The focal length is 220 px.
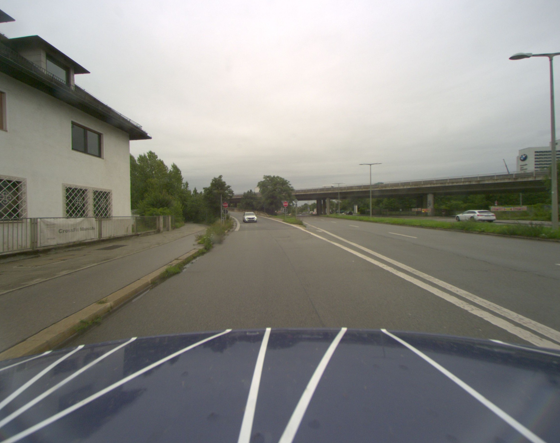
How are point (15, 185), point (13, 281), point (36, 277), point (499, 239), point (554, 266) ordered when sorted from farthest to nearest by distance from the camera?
point (499, 239) → point (15, 185) → point (554, 266) → point (36, 277) → point (13, 281)

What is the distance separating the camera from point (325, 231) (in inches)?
665

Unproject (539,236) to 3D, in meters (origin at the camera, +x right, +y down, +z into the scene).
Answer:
(10.96, 0.64, 10.12)

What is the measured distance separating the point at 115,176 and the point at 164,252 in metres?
7.42

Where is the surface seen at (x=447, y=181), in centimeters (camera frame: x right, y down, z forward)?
(3517, -847, 4912)

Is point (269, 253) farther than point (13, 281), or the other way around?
point (269, 253)

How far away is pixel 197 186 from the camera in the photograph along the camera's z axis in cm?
6817

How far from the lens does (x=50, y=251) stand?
8.68m

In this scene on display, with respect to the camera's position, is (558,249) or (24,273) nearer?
(24,273)

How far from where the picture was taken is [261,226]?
24.2 metres

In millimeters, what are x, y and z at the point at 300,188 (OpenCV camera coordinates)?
(6791, -11342, 77715)

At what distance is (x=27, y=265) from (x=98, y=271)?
8.36ft

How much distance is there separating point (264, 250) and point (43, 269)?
7005 mm

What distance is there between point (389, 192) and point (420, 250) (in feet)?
212

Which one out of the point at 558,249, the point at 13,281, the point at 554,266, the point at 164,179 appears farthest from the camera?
the point at 164,179

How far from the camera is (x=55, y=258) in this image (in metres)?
7.21

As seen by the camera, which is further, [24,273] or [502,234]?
[502,234]

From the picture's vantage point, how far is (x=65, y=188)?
965cm

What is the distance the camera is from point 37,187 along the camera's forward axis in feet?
28.0

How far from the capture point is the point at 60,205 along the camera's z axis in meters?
9.46

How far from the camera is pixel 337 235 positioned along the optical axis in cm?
1433

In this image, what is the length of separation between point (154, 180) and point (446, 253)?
5371 centimetres

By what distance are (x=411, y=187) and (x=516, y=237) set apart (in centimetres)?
5143
